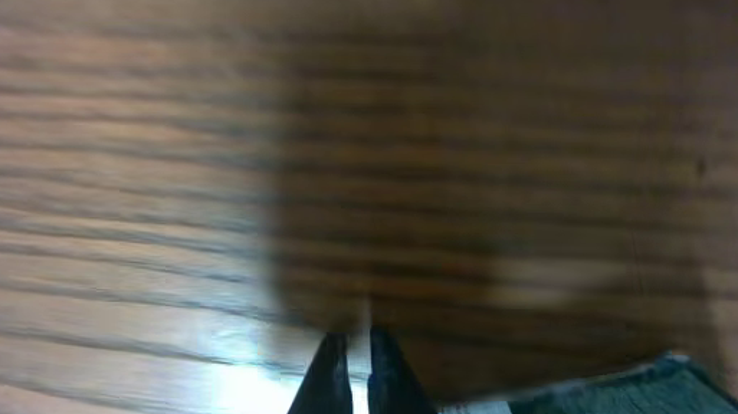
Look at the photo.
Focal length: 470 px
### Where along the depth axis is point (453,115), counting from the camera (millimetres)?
93 mm

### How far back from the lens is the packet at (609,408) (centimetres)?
10.1 cm

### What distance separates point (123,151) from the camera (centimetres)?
9.7 cm

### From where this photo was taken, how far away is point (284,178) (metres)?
0.097 m

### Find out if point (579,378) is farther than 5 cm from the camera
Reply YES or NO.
YES

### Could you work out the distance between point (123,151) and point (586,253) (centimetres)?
10.0 cm

